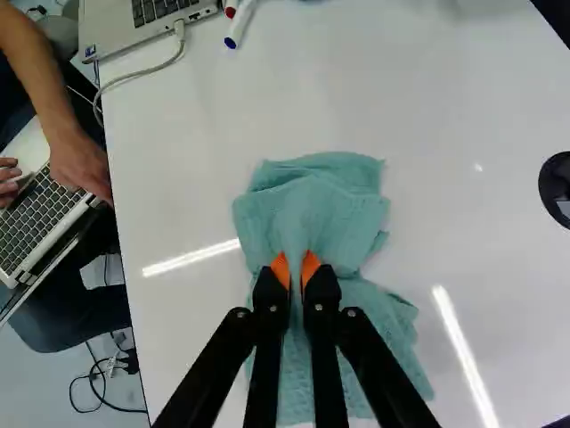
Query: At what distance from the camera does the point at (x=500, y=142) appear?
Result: 8.8 inches
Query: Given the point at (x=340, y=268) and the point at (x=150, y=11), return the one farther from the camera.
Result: The point at (x=150, y=11)
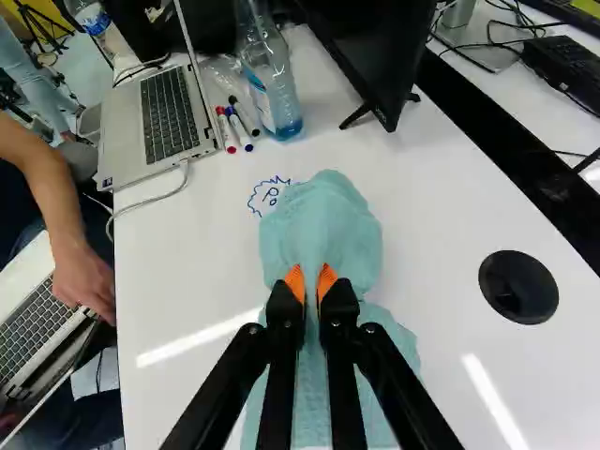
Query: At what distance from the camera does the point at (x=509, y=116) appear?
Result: 14.3 inches
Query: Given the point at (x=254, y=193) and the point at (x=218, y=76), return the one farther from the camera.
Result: The point at (x=218, y=76)
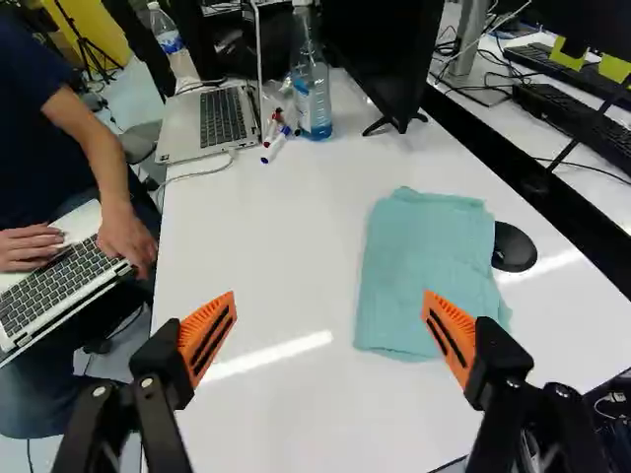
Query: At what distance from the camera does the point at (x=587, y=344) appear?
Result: 10.3 inches
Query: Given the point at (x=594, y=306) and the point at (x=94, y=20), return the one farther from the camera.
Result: The point at (x=94, y=20)
